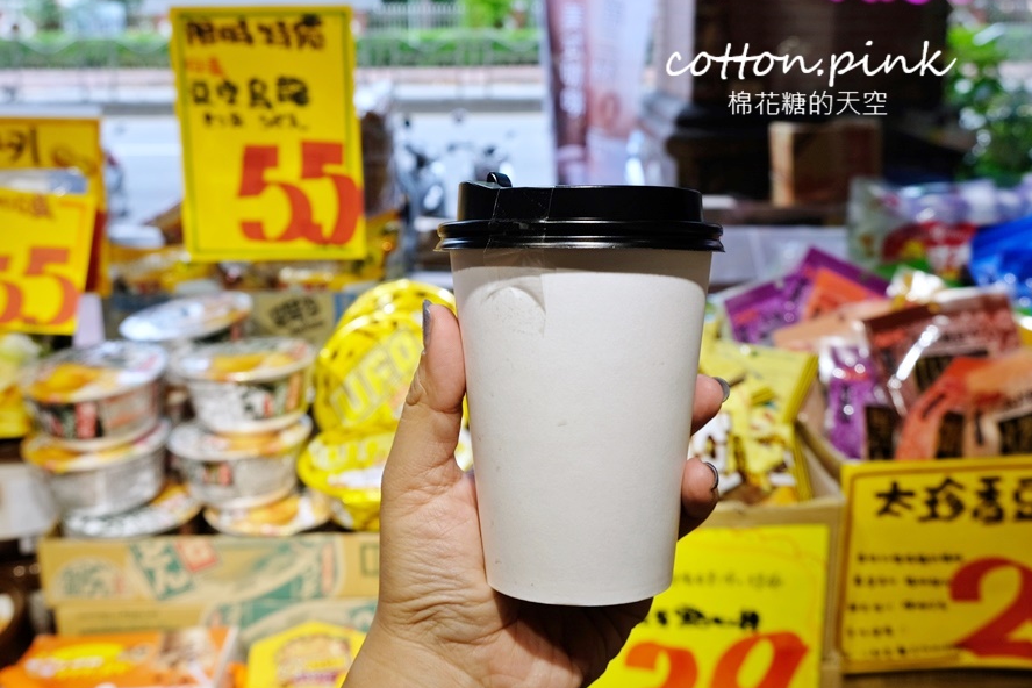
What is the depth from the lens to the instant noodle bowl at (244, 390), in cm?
94.3
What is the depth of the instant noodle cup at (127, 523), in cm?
97.8
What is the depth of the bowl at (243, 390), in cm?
94.3
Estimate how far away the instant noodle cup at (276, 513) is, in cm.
98.8
